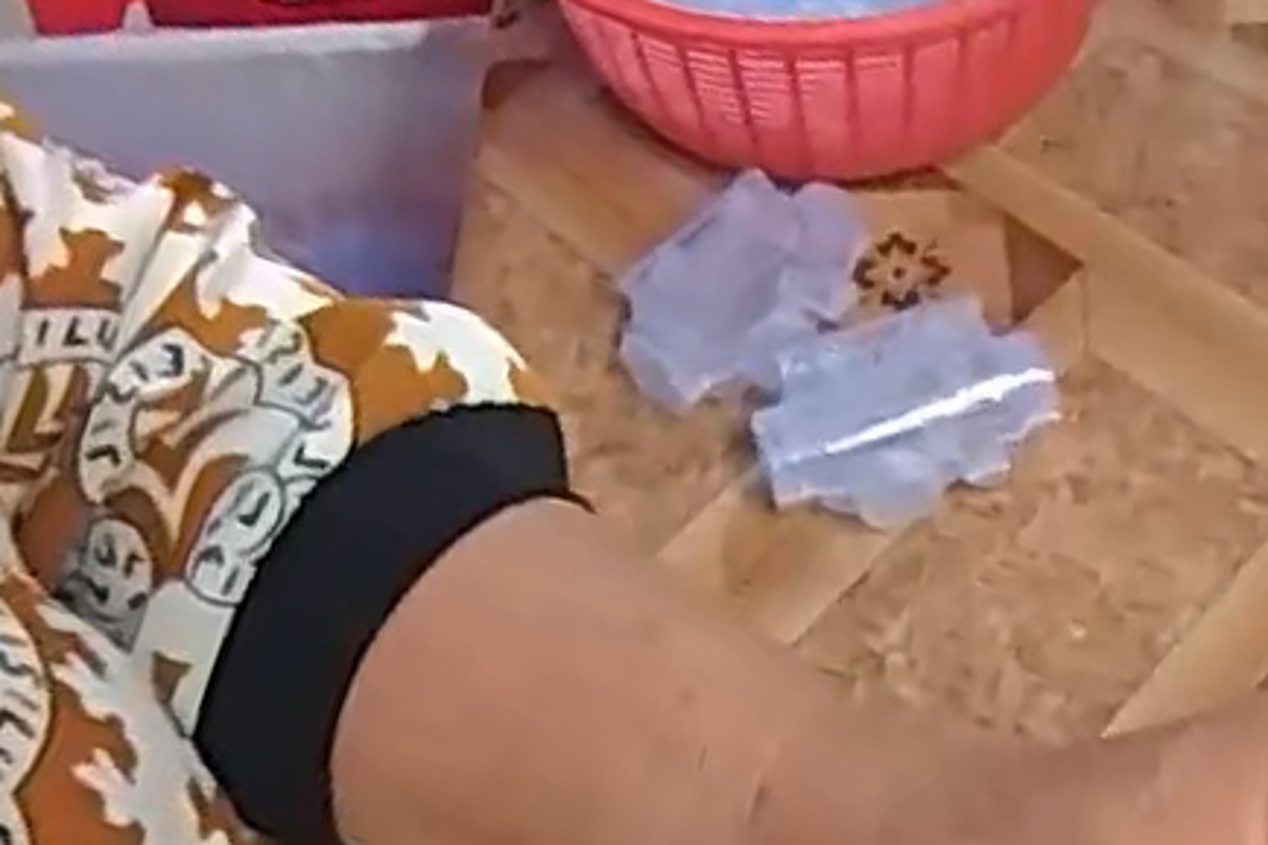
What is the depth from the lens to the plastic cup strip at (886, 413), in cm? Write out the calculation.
Edge pixels: (754, 411), (1057, 411)
Actual size across the line of sight ≈ 7.1 cm
Size in the image = 1057 - 754 = 303 px
Focal length ≈ 1790 px
Depth = focal length · actual size / size in the image = 1790 · 7.1 / 303 = 41.9 cm
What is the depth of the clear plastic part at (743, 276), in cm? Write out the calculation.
Edge pixels: (634, 380), (849, 195)
Actual size across the line of sight ≈ 7.3 cm
Size in the image = √((849 - 634)² + (380 - 195)²) = 284 px
Depth = focal length · actual size / size in the image = 1790 · 7.3 / 284 = 46.0 cm
